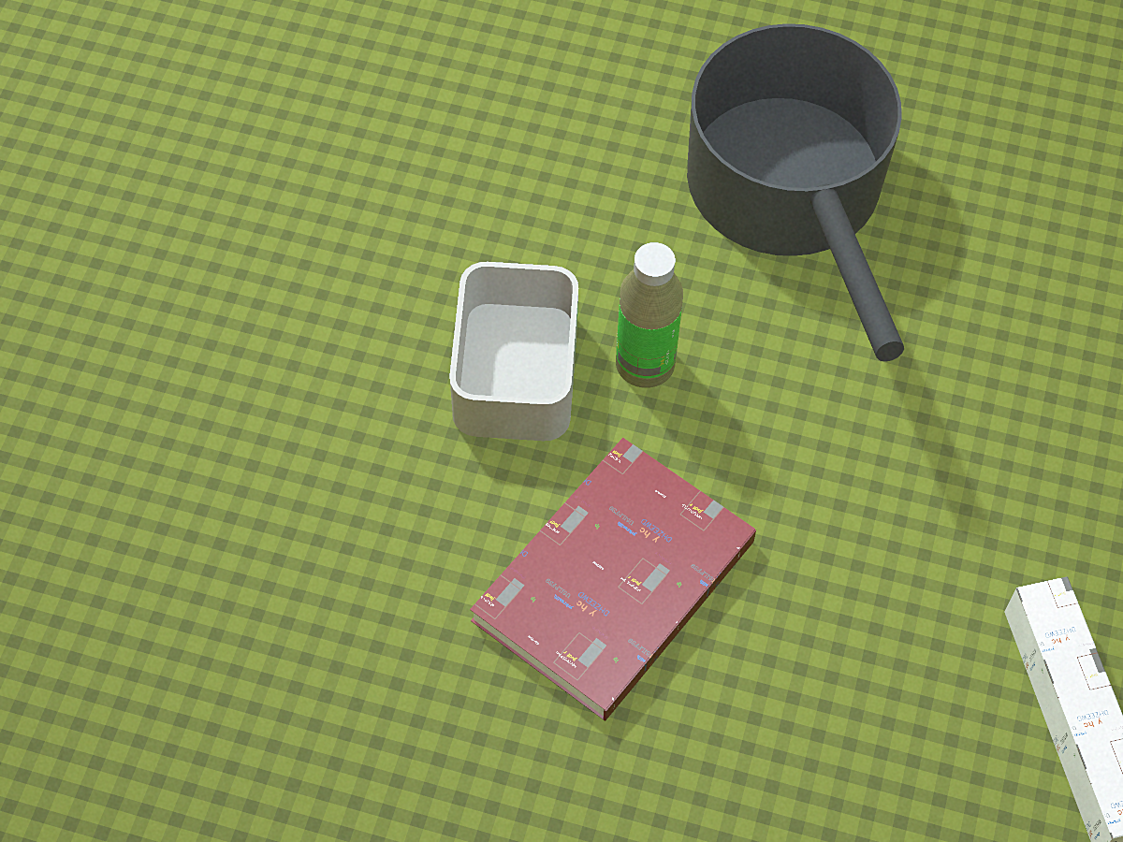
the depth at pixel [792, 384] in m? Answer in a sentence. I'd estimate 1.61 meters.
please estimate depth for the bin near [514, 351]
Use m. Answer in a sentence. The camera is 1.62 meters from the bin near [514, 351].
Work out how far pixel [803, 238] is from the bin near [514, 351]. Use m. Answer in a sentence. I get 0.26 meters.
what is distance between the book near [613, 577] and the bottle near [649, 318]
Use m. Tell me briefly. Somewhere around 0.20 meters.
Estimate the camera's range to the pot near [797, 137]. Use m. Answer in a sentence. It's roughly 1.72 meters from the lens.
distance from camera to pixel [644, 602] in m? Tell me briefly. About 1.49 meters.
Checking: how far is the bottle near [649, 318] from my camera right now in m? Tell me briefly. 1.52 meters from the camera.
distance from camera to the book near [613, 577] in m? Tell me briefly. About 1.50 meters from the camera.
